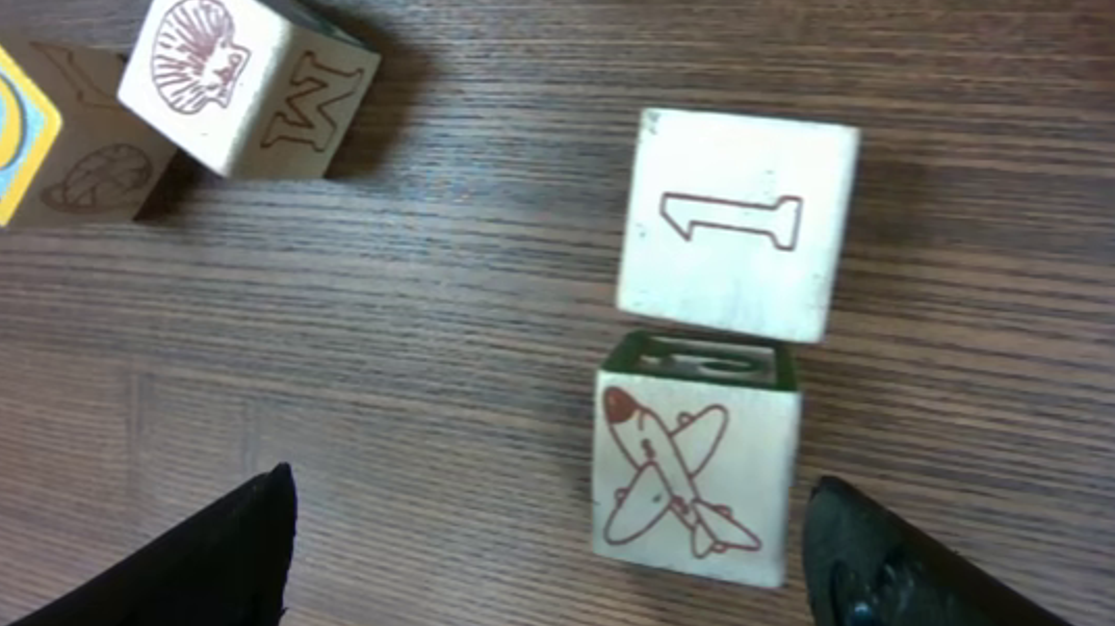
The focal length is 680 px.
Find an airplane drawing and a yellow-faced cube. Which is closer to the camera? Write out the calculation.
Airplane drawing: pixel (672, 462), depth ≈ 9.9 cm
Yellow-faced cube: pixel (5, 125), depth ≈ 13.1 cm
Comparison: 9.9 < 13.1
Closer to the camera: airplane drawing
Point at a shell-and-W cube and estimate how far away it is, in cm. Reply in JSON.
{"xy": [246, 65], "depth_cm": 11.5}
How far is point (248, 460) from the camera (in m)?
0.162
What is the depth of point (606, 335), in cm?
13.3
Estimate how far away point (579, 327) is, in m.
0.134
